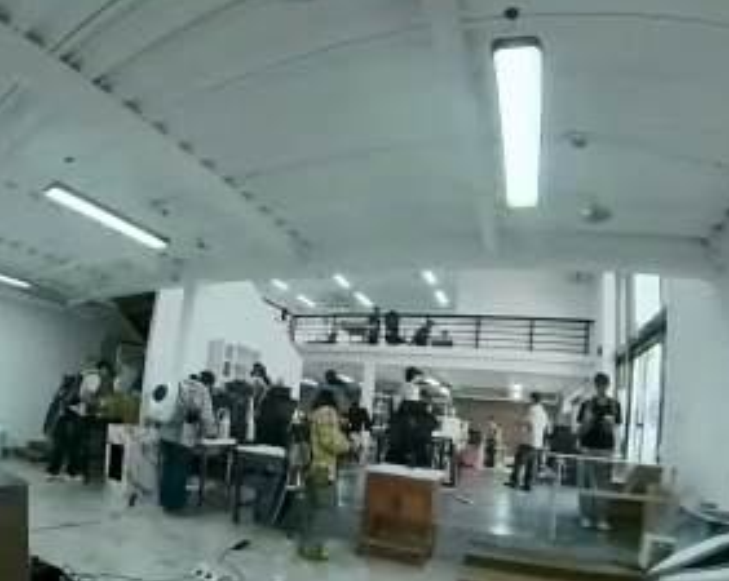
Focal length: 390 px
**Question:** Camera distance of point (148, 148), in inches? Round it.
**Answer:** Approximately 110 in

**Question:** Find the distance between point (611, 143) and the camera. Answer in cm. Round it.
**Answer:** Approximately 231 cm

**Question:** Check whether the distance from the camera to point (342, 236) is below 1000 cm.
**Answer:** Yes

